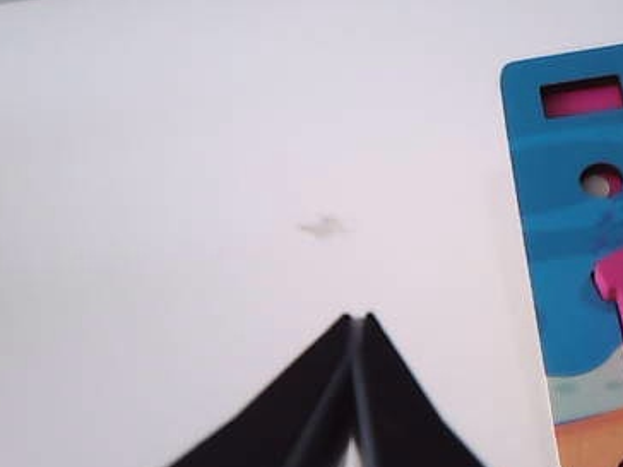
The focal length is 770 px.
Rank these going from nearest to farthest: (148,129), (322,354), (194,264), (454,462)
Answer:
(454,462)
(322,354)
(194,264)
(148,129)

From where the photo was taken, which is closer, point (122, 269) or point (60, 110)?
point (122, 269)

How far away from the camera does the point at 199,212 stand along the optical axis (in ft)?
1.090

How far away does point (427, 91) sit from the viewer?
366 mm

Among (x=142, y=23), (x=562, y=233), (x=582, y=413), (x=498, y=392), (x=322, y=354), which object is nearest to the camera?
(x=322, y=354)

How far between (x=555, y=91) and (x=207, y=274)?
146 mm

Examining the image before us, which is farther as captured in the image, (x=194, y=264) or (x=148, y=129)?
(x=148, y=129)

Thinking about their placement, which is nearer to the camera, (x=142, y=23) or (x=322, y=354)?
(x=322, y=354)

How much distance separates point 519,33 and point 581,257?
216 mm

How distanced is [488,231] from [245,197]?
10.6cm

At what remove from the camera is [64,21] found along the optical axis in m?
0.499

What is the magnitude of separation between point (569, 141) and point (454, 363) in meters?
0.080

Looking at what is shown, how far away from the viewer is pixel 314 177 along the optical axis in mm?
334

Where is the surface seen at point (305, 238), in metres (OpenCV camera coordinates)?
(-0.002, 0.002, 0.306)

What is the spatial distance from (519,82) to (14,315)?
0.211 m

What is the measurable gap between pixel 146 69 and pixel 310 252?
0.190 metres

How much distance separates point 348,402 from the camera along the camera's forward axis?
124 millimetres

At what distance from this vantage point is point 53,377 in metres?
0.289

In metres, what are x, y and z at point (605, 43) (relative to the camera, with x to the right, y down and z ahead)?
(0.146, -0.095, 0.373)

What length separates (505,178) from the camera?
1.003 feet

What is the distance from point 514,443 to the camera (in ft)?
0.740

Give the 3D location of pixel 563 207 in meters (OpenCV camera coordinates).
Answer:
(0.074, -0.008, 0.221)

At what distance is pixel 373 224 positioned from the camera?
0.993 ft
